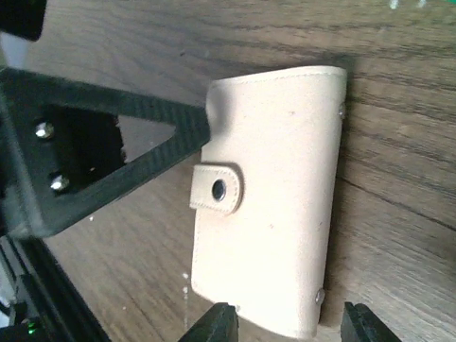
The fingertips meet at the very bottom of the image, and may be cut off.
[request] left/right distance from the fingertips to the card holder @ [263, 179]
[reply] 1.1 cm left
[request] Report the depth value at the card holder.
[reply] 15.4 cm
